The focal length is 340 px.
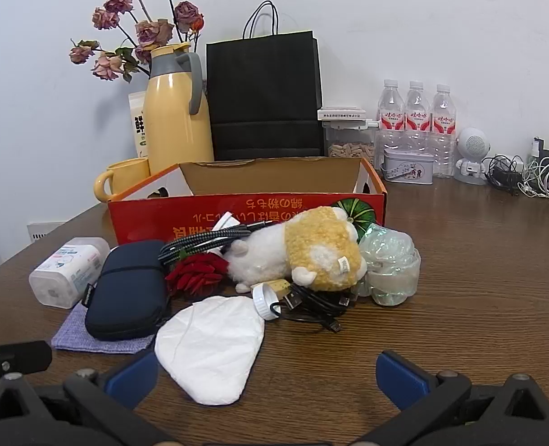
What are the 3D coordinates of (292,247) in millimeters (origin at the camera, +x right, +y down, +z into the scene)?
(14, 18, 255)

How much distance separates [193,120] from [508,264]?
1.918 ft

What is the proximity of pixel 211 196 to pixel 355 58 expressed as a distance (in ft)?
1.925

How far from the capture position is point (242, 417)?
0.566 feet

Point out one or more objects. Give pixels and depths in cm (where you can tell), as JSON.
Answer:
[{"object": "plush toy", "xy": [304, 250], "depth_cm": 23.9}, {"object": "white crumpled packet", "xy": [214, 349], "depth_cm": 21.4}, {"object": "red artificial flower", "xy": [196, 275], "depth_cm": 28.1}, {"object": "braided cable", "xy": [205, 239]}, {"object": "black USB cable", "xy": [313, 304]}]

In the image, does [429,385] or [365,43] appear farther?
[365,43]

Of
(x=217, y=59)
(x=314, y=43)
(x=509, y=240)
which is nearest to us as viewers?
(x=509, y=240)

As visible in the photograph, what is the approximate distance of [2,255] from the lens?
4.289ft

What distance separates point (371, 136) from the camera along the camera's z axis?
0.668 m

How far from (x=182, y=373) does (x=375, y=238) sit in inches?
7.15

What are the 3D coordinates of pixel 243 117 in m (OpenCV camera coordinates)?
(-0.069, -0.241, 0.735)

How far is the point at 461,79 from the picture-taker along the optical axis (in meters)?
0.677

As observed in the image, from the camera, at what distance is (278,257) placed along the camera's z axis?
28.9 centimetres

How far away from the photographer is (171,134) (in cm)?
62.5

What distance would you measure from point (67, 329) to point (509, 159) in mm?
870

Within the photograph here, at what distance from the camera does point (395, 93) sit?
715mm

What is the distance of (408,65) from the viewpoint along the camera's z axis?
700 mm

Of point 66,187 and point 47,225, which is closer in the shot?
point 66,187
